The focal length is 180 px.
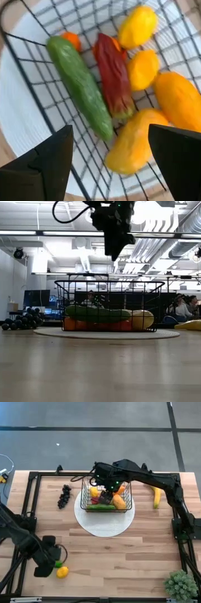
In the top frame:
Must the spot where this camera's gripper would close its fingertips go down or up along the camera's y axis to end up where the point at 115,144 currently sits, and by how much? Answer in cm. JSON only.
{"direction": "down", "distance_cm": 4.9}

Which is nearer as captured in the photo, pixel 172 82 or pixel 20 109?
pixel 172 82

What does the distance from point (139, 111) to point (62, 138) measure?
0.720 feet

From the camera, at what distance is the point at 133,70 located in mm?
263

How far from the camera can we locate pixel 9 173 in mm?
39

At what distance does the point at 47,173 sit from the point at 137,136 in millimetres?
218

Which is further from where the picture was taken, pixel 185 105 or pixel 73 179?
pixel 73 179

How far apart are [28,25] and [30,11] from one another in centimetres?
2.3

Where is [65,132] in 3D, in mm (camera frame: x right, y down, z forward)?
(-18, 16, 91)

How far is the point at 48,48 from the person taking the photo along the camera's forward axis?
9.83 inches

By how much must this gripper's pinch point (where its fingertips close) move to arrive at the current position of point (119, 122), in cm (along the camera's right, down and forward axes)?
(2.4, 1.8, 19.4)

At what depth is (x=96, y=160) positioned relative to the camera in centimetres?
32.7

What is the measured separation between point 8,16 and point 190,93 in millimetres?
320

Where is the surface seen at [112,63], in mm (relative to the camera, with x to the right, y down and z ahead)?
(16, -51, 252)

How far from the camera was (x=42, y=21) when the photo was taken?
308 mm

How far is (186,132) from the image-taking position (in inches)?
3.22

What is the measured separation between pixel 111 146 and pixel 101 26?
0.684 feet

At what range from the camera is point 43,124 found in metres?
0.318

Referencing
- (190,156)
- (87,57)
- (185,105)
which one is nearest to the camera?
(190,156)

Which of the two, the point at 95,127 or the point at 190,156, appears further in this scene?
the point at 95,127

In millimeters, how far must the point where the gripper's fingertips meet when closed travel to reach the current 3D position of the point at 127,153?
172

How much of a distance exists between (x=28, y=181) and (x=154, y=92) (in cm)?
26.6

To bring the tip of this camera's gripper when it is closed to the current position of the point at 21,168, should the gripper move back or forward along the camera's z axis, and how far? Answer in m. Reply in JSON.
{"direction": "back", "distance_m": 0.053}

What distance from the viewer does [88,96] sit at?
0.824 feet

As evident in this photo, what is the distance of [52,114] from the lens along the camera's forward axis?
317 mm

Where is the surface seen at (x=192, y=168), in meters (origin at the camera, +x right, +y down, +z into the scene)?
(0.034, 0.025, 0.068)

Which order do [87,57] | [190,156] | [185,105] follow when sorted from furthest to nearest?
[87,57] > [185,105] > [190,156]
